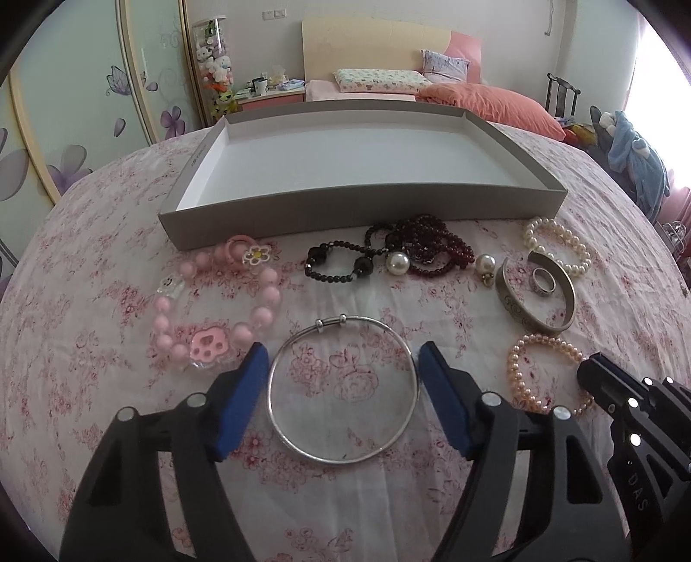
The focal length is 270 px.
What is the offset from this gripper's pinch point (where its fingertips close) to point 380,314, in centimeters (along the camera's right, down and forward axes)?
(1.9, -1.8, 0.4)

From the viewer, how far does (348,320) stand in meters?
0.133

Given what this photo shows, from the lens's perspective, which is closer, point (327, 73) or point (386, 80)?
point (386, 80)

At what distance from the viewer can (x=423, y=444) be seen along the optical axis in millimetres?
95

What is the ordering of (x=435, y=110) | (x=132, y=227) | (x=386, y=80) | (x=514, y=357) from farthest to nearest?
(x=386, y=80) > (x=435, y=110) > (x=132, y=227) > (x=514, y=357)

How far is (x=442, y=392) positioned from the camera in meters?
0.085

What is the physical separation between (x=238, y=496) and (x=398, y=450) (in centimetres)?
7.3

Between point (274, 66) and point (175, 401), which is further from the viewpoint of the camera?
point (274, 66)

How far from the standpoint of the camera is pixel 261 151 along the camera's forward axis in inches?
9.68

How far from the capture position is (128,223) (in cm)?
18.9

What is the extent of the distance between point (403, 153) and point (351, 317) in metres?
0.190

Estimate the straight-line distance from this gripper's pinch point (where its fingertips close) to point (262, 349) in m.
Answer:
0.041

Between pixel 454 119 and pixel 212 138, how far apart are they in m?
0.305

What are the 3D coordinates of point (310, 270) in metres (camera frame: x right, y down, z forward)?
(-0.018, -0.006, 0.141)

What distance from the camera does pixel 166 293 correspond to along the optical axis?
0.140m

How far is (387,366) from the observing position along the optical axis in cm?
11.8

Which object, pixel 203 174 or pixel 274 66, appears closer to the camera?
pixel 203 174

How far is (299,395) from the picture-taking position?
0.110m

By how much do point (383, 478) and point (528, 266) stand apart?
16.2 centimetres

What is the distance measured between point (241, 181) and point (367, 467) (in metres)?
0.227

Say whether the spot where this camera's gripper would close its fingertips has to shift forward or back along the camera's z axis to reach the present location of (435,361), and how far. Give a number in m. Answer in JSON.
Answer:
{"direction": "back", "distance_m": 0.033}

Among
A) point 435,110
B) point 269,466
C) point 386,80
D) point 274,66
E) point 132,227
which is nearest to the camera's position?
point 269,466

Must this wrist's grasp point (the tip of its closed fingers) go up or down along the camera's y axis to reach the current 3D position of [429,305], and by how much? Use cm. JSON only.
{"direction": "up", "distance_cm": 2.2}

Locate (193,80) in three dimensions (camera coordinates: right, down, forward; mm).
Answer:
(-1160, -1547, 1343)

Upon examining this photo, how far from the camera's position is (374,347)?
4.87 inches

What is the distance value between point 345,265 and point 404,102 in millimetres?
262

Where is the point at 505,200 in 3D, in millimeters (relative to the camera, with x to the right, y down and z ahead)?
(119, -60, 164)
